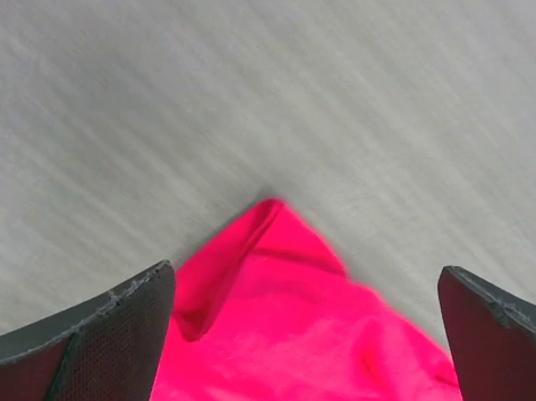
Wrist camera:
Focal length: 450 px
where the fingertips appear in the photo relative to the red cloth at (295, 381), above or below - above
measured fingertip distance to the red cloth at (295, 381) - 16.6cm
